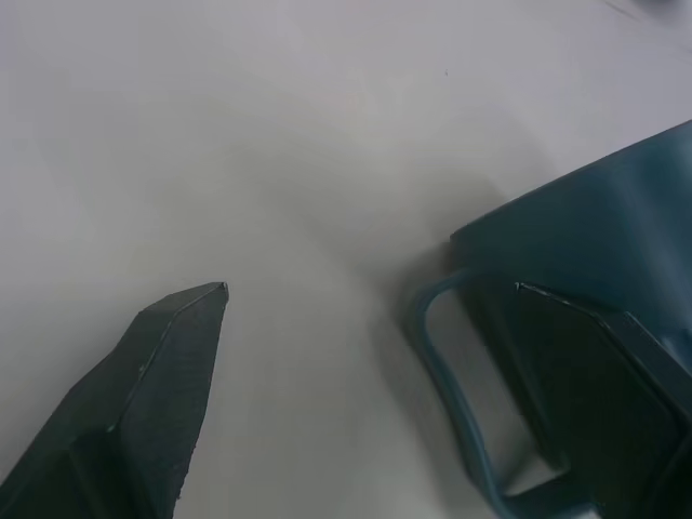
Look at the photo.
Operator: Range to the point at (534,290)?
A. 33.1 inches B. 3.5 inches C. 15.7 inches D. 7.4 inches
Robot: B
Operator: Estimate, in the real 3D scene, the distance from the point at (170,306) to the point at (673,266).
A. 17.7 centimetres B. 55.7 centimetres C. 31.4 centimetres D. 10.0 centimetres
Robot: D
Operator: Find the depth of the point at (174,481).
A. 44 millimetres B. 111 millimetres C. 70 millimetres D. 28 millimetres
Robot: C
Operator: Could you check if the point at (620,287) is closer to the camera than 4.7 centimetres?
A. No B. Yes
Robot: A
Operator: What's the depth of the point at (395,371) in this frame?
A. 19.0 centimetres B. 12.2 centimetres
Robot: B
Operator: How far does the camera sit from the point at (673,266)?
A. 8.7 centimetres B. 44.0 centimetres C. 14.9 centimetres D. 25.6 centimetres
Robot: A
